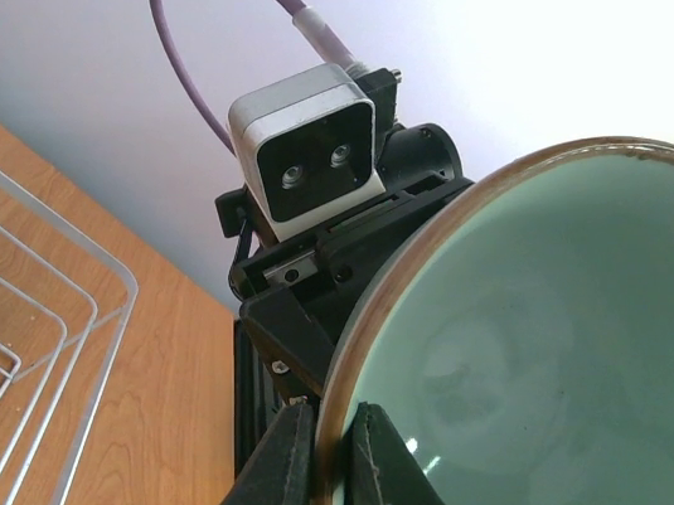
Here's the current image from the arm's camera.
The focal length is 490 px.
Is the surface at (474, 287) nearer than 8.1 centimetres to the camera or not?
No.
